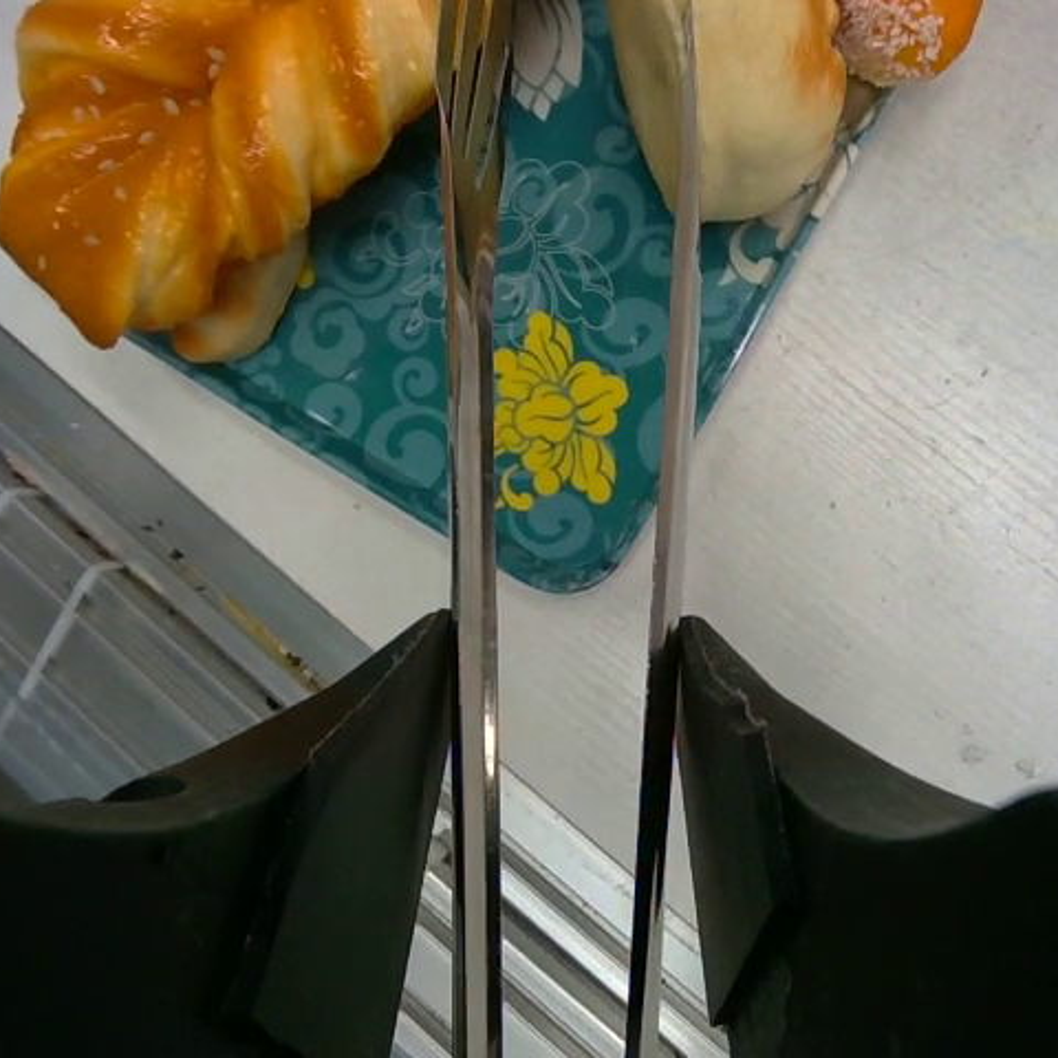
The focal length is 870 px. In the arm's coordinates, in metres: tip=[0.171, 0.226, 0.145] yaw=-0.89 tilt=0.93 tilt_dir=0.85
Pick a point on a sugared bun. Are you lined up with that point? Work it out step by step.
Sugared bun: at (895, 42)
Where the gripper would land, going straight down: (669, 605)
Error right in the image ≈ 0.063 m
Error up in the image ≈ 0.145 m
Image right, in the arm's axes = (cos(yaw), sin(yaw)) = (cos(-0.89), sin(-0.89)) = (0.629, -0.777)
Image up, in the arm's axes = (-sin(yaw), cos(yaw)) = (0.777, 0.629)
Move = error right * image right + error up * image up = 0.063 * (0.629, -0.777) + 0.145 * (0.777, 0.629) = (0.152, 0.042) m
Goal = tip + move = (0.171, 0.226) + (0.152, 0.042) = (0.323, 0.268) m
Length of the move = sqrt(0.152^2 + 0.042^2) = 0.158 m
Lined up (within 0.02 m)? 0.158 >= 0.02, so no
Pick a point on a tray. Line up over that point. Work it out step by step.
Tray: at (347, 380)
Where the gripper would land, going straight down: (669, 605)
Error right in the image ≈ -0.113 m
Error up in the image ≈ 0.075 m
Image right, in the arm's axes = (cos(yaw), sin(yaw)) = (cos(-0.89), sin(-0.89)) = (0.629, -0.777)
Image up, in the arm's axes = (-sin(yaw), cos(yaw)) = (0.777, 0.629)
Move = error right * image right + error up * image up = -0.113 * (0.629, -0.777) + 0.075 * (0.777, 0.629) = (-0.013, 0.135) m
Goal = tip + move = (0.171, 0.226) + (-0.013, 0.135) = (0.158, 0.361) m
Length of the move = sqrt((-0.013)^2 + 0.135^2) = 0.136 m
Lined up before moving (within 0.02 m)? 0.136 >= 0.02, so no
